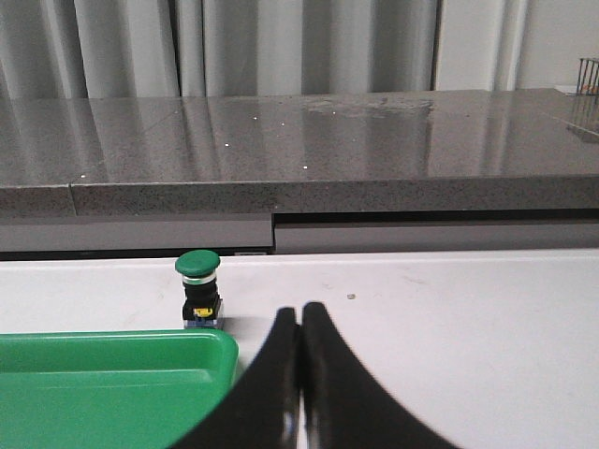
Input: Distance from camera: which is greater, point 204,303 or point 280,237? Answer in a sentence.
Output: Comparing point 280,237 and point 204,303, the more distant object is point 280,237.
